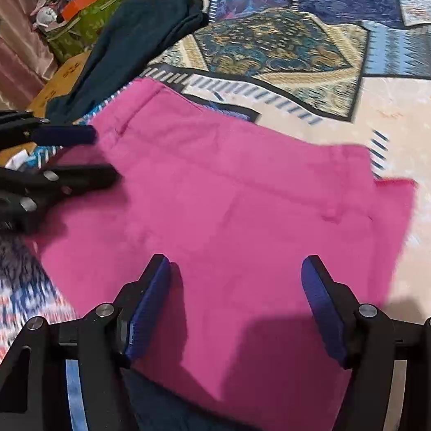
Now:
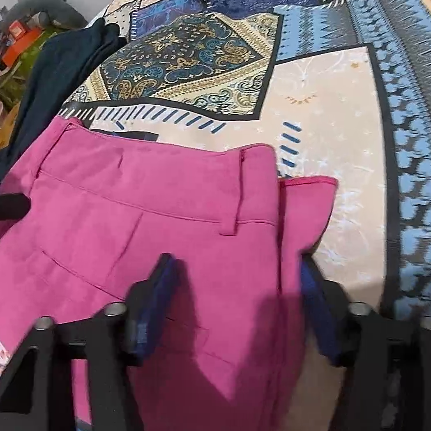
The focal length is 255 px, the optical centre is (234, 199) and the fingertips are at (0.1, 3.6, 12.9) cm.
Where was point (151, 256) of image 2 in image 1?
[254, 231]
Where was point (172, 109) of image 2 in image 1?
[274, 94]
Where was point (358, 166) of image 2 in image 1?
out of view
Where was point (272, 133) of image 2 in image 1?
[364, 138]
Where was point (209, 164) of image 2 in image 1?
[313, 153]
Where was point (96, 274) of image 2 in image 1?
[193, 242]
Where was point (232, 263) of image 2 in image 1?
[335, 246]
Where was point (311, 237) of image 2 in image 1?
[401, 228]
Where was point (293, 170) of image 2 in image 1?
[382, 172]
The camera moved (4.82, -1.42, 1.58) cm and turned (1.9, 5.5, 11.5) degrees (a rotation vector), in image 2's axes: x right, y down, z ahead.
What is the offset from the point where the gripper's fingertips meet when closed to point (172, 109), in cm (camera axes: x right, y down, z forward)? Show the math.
Same point in image 1: (274, 94)
Lens distortion: too large to triangulate
Depth by eye ~ 19.4 cm
Right of the camera ~ -5.0 cm
Down from the camera ~ -7.3 cm
From the fingertips = (right, down, depth) - fingertips = (-5.0, -7.3, 19.4) - (0.1, 3.6, 12.9) = (-5.1, -10.9, 6.5) cm
Is that point where the fingertips would close? no
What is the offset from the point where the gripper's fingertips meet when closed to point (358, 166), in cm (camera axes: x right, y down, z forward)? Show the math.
Same point in image 1: out of view, so can't triangulate
Depth by eye ~ 12.3 cm
Right of the camera ~ 6.6 cm
Down from the camera ~ -1.7 cm
From the fingertips = (right, down, depth) - fingertips = (6.6, -1.7, 12.3) - (0.1, 3.6, 12.9) = (6.5, -5.3, -0.6) cm
Is that point where the fingertips would close? no
